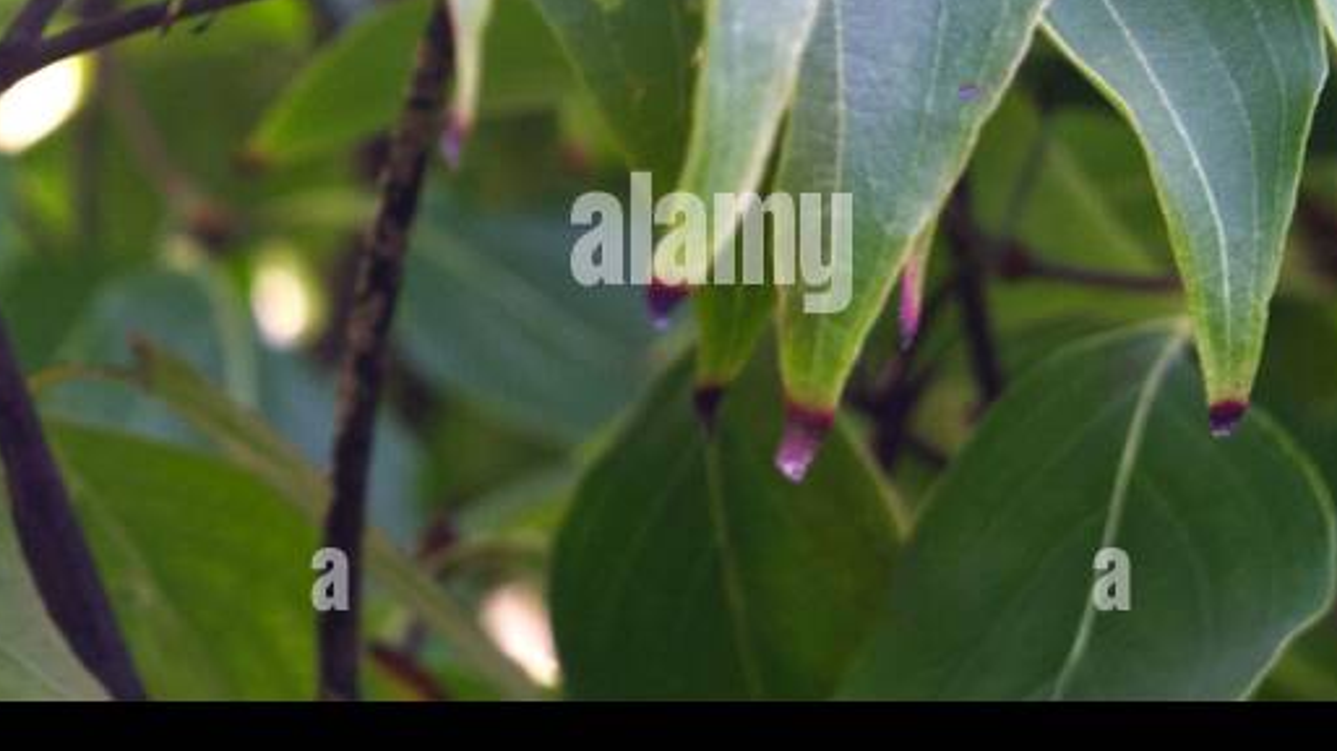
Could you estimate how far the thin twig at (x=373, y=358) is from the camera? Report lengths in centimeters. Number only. 37.9
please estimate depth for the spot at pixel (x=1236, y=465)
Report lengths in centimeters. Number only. 37.6
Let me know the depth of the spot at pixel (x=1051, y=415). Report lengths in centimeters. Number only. 38.9
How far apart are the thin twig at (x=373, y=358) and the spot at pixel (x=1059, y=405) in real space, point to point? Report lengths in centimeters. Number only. 5.7
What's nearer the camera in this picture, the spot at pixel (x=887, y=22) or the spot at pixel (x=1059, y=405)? spot at pixel (x=887, y=22)
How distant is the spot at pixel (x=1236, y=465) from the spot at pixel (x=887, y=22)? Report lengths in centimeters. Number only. 11.0
